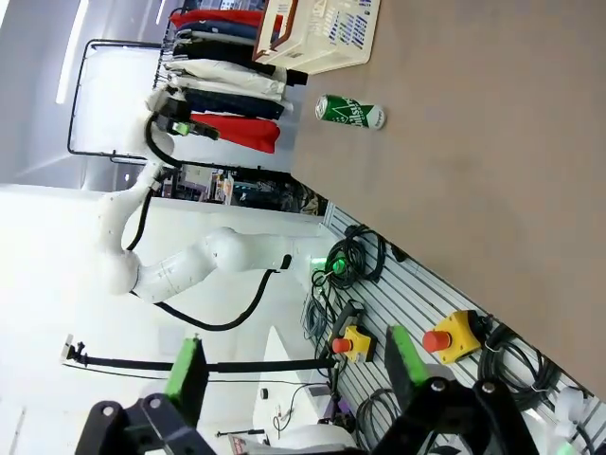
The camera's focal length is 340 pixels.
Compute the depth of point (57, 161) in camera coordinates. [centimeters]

I'd estimate 274.6 centimeters.

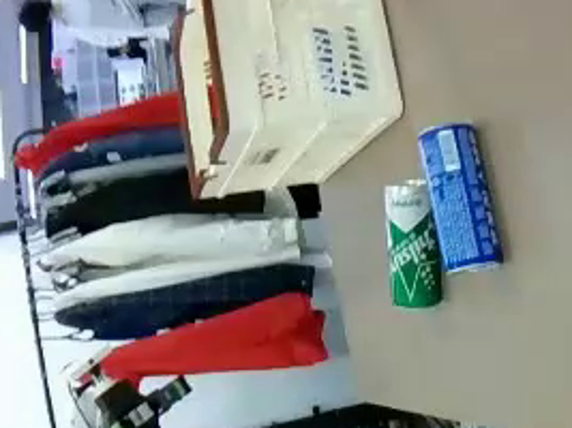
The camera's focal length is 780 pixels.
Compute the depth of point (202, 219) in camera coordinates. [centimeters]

I'd estimate 214.9 centimeters.

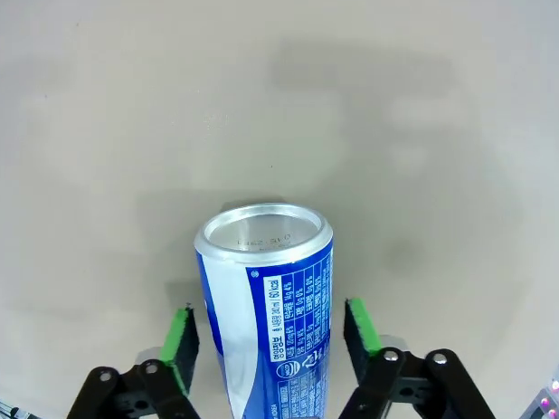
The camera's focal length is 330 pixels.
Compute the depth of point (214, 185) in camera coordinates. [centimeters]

I'd estimate 14.3 centimeters.

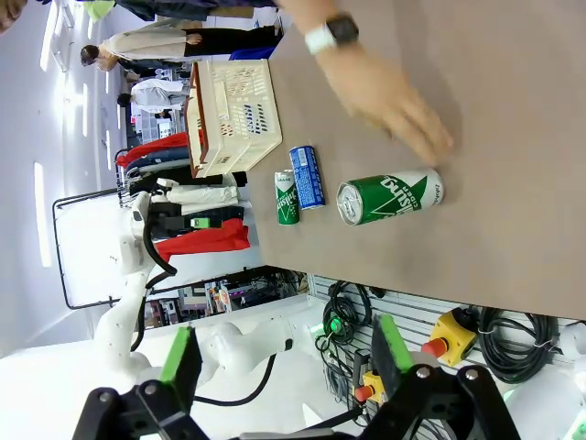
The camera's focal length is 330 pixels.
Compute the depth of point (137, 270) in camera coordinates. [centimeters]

I'd estimate 80.1 centimeters.

